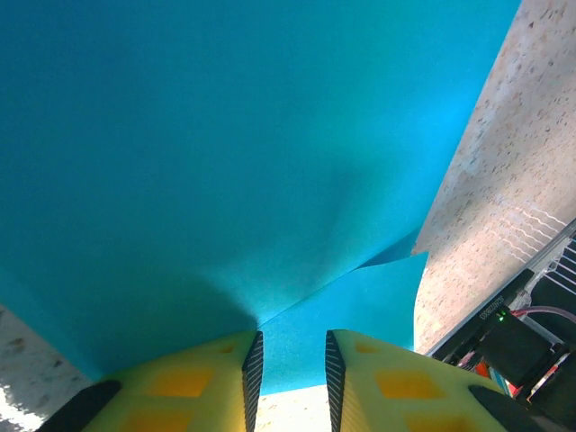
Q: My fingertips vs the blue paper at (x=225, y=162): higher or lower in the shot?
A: In the shot, the fingertips appear lower than the blue paper at (x=225, y=162).
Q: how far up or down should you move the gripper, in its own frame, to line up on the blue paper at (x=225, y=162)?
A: 5.5 cm up in the tool frame.
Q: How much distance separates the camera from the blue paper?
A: It's about 5.5 cm away.
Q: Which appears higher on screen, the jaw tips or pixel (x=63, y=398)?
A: In the photo, the jaw tips appear higher than pixel (x=63, y=398).
